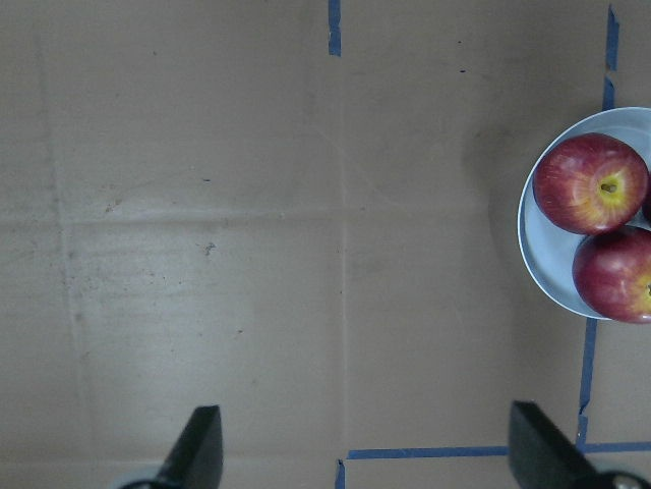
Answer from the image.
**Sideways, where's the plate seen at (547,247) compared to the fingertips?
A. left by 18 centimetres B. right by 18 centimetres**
B

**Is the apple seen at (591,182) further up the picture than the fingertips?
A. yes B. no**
A

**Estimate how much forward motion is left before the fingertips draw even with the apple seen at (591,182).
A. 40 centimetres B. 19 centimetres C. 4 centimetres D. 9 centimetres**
B

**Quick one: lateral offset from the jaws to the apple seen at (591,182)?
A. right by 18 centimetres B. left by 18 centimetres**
A

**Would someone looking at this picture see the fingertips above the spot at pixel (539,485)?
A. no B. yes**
B

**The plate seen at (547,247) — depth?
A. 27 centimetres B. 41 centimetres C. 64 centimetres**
B

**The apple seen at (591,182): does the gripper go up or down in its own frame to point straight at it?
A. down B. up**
B

